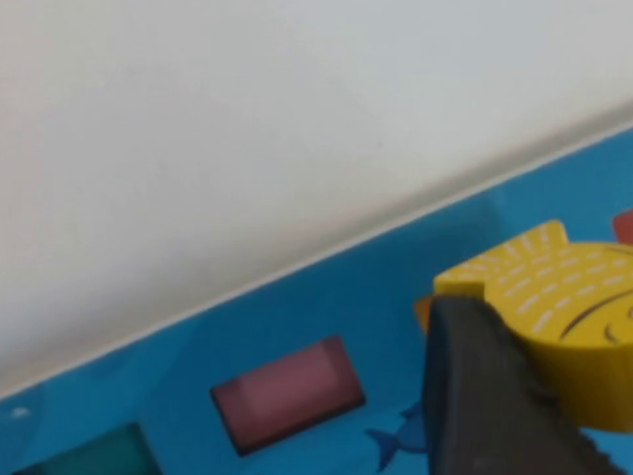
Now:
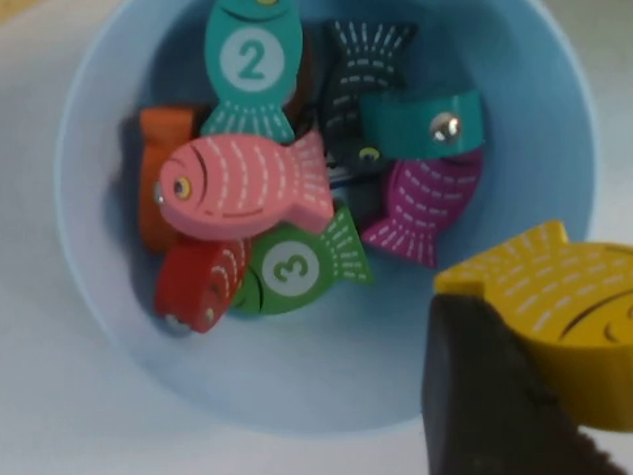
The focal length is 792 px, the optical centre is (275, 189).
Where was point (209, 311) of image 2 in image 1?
out of view
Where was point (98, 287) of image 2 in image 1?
out of view
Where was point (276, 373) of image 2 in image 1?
out of view
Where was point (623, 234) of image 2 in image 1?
out of view
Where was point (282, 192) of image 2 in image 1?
out of view
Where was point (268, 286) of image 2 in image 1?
out of view
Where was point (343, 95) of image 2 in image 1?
out of view
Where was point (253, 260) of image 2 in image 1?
out of view
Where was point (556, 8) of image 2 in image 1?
out of view
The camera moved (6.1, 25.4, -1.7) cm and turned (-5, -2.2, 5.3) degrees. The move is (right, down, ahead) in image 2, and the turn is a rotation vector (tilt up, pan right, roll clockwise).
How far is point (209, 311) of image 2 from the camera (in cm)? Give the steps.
Same point in image 1: out of view, so can't triangulate
Depth ≈ 19.1 cm
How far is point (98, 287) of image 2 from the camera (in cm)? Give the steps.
Same point in image 1: out of view, so can't triangulate
Depth ≈ 18.3 cm
